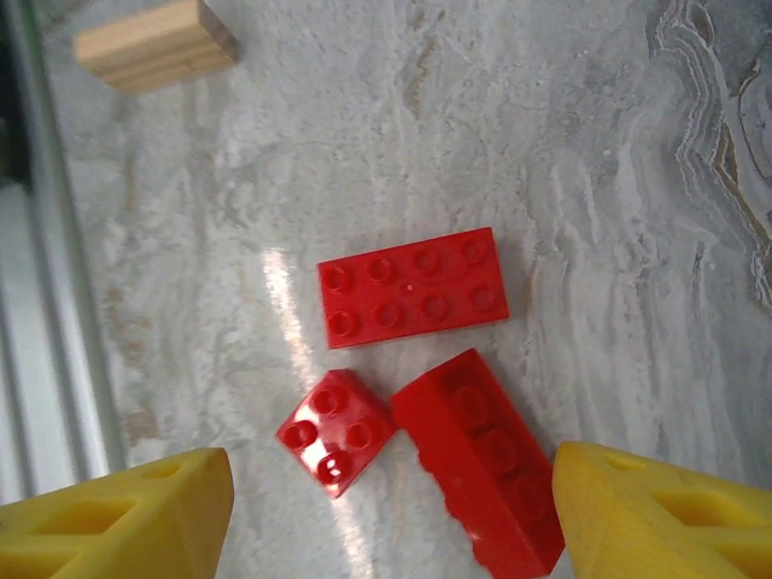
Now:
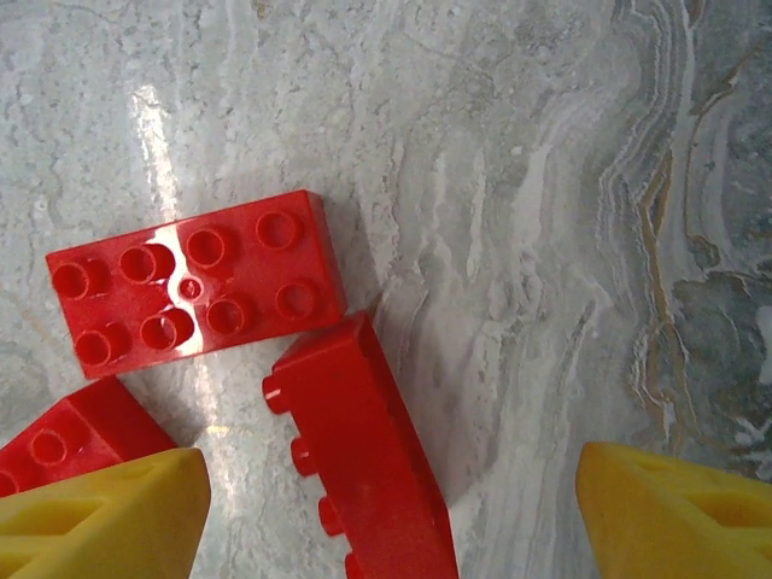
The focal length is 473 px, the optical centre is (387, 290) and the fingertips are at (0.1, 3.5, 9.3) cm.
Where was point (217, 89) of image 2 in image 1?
[397, 165]
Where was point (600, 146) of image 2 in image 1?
[668, 134]
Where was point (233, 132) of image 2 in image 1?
[410, 188]
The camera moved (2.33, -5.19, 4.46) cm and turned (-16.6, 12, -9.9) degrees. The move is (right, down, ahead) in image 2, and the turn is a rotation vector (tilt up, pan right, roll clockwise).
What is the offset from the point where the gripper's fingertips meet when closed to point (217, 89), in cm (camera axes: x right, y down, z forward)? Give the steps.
In image 1: (397, 165)
Lens distortion: small
Corrected for the turn = (397, 165) rotated by (16.6, -12, 9.9) degrees = (329, -6)
Shift in x = 329 - 217 = 112 px
Pixels from centre = 329 - 387 = -58 px
Depth = (focal length * move right - pixels from centre * move ahead) / shift = (473 * 2.33 - (-58) * 4.46) / 112 = (1102.09 - (-258.68)) / 112 = 1360.77 / 112 = 12.1 cm
Right of the camera = (x - centre x) * depth / focal length = (217 - 387) * 12.1 / 473 = -4.3 cm
Down from the camera = (y - centre y) * depth / focal length = (89 - 290) * 12.1 / 473 = -5.1 cm
Offset = (right, down, depth) - fingertips = (-4.3, -5.1, 12.1) - (0.1, 3.5, 9.3) = (-4.4, -8.6, 2.8) cm
Is that point where the fingertips would close? no
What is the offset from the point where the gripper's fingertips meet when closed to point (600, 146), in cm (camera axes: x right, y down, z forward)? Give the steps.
In image 1: (668, 134)
Lens distortion: small
Corrected for the turn = (668, 134) rotated by (16.6, -12, 9.9) degrees = (607, 36)
Shift in y = 36 - 146 = -110 px
Pixels from centre = 36 - 290 = -254 px
Depth = (focal length * move down - pixels from centre * move ahead) / shift = (473 * (-5.19) - (-254) * 4.46) / (-110) = (-2454.87 - (-1132.84)) / (-110) = -1322.03 / (-110) = 12.0 cm
Right of the camera = (x - centre x) * depth / focal length = (600 - 387) * 12.0 / 473 = 5.4 cm
Down from the camera = (y - centre y) * depth / focal length = (146 - 290) * 12.0 / 473 = -3.7 cm
Offset = (right, down, depth) - fingertips = (5.4, -3.7, 12.0) - (0.1, 3.5, 9.3) = (5.3, -7.2, 2.7) cm
Is that point where the fingertips would close? no
